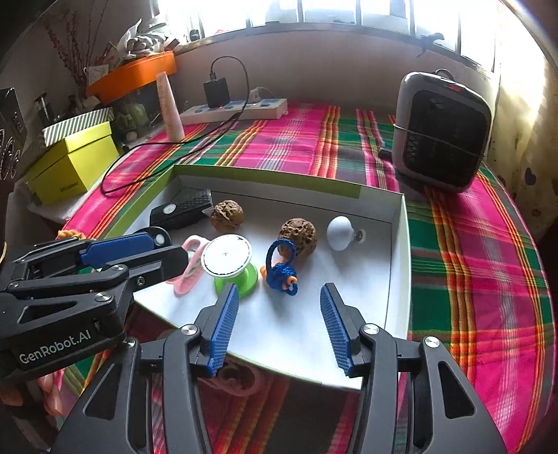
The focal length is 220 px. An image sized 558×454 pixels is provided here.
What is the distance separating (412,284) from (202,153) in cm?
31.7

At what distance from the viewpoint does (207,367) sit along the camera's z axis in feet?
0.200

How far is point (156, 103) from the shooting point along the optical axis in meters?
0.441

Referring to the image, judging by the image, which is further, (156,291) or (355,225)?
(355,225)

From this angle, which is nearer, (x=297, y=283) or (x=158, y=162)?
(x=297, y=283)

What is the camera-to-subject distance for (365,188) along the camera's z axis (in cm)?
16.2

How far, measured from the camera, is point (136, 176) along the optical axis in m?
0.289

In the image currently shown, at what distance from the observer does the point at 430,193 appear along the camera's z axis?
202 millimetres

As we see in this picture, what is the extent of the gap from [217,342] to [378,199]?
15.8cm

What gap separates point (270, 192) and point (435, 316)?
0.180 metres

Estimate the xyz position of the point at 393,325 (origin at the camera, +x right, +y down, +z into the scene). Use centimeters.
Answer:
(7.0, 5.5, 10.7)

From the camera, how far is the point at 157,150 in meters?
0.350

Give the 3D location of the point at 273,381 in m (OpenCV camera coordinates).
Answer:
(-0.002, 0.089, 0.109)

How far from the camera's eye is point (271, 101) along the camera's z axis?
1.266ft

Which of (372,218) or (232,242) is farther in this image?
(372,218)

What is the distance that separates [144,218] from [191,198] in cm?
6.2

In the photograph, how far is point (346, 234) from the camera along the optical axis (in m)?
0.149
